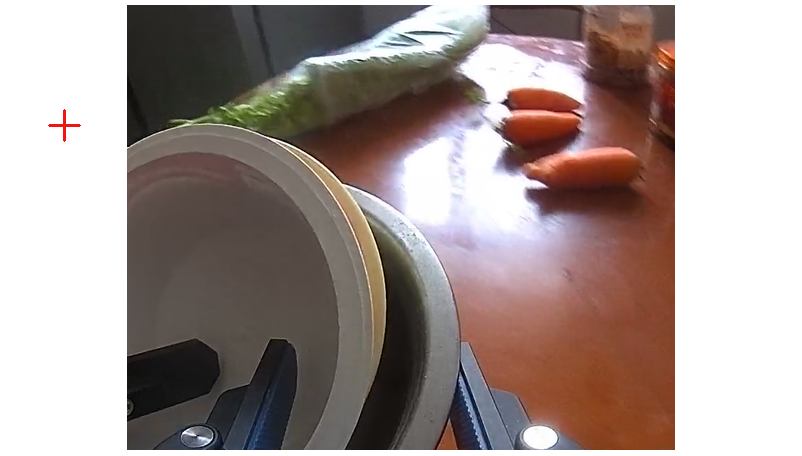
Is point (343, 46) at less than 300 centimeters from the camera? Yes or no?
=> Yes
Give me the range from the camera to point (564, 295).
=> ~27.4 centimeters
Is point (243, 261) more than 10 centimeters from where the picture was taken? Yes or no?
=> Yes
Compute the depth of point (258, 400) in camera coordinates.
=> ~8.7 centimeters
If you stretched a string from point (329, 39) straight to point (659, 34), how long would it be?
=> ~103.6 centimeters
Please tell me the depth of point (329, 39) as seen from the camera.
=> ~122.3 centimeters
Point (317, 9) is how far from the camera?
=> ~113.1 centimeters
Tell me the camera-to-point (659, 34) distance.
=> ~113.1 centimeters
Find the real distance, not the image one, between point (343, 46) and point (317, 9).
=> ~18.9 centimeters
